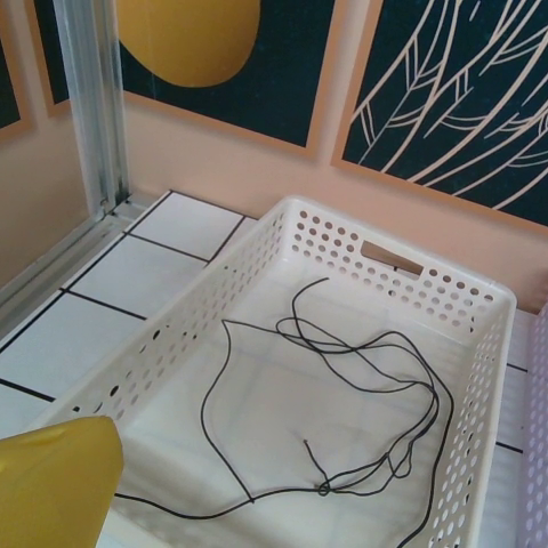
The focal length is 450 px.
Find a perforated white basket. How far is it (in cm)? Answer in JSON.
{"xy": [481, 378], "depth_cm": 38.9}
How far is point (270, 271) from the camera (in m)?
0.493
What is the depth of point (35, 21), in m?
0.406
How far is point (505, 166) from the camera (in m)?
0.460
